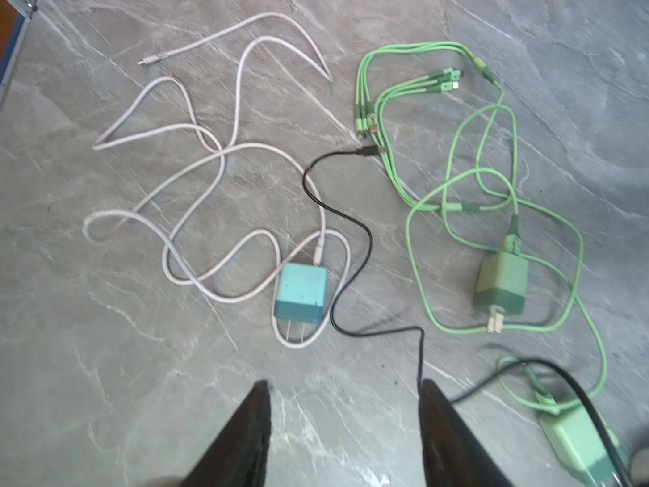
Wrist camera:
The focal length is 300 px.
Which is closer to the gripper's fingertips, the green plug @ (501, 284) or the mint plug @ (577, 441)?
the green plug

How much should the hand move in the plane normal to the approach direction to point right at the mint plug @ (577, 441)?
right by 7.0 inches and down by 6.1 inches

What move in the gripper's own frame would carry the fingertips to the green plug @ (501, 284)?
right by 5.0 inches, down by 2.6 inches and forward by 5.5 inches

